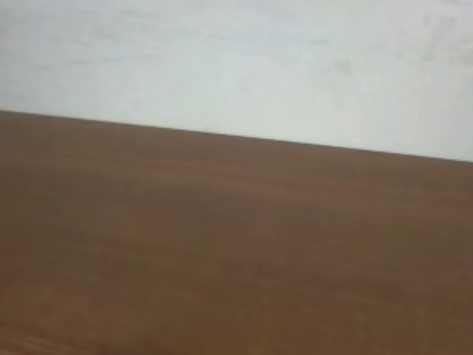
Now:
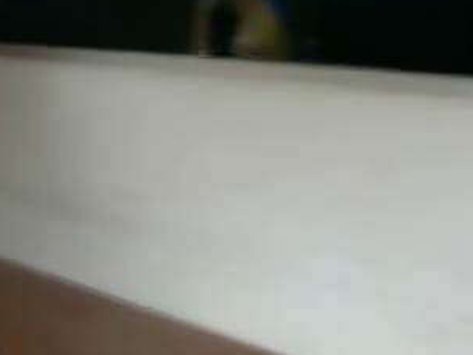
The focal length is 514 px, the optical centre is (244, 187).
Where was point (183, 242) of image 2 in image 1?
[61, 30]
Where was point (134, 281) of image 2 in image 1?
[19, 88]
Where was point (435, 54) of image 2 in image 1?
out of view
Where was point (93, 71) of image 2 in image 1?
out of view
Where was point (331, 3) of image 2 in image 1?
out of view
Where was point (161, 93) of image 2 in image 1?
out of view
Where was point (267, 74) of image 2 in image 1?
out of view
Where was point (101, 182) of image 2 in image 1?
out of view
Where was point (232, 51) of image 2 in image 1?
out of view
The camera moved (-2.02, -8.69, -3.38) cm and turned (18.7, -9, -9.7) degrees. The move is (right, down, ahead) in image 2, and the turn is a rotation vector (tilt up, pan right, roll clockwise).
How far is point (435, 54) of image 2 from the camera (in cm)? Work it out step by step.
Match in image 1: out of view, so can't triangulate
Estimated depth ~ 66.0 cm
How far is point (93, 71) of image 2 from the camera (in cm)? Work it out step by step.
Match in image 1: out of view, so can't triangulate
Estimated depth ~ 82.0 cm
